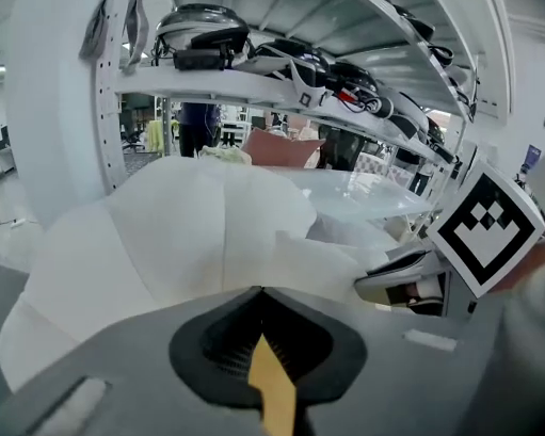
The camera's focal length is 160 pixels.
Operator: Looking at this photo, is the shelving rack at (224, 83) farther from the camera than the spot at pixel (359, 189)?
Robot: No.
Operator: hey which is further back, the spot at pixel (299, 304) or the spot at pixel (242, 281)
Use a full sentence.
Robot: As for the spot at pixel (299, 304) and the spot at pixel (242, 281), the farther away is the spot at pixel (242, 281).
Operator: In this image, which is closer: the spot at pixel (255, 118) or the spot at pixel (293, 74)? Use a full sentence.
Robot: Comparing the spot at pixel (255, 118) and the spot at pixel (293, 74), the smaller distance from the camera belongs to the spot at pixel (293, 74).
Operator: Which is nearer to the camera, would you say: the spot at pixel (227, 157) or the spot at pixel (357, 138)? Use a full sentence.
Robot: Comparing how far the spot at pixel (227, 157) and the spot at pixel (357, 138) are from the camera, the nearer is the spot at pixel (227, 157).
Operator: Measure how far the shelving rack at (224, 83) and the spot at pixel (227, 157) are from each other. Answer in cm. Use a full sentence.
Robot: Going straight from the shelving rack at (224, 83) to the spot at pixel (227, 157) covers 49.1 cm.
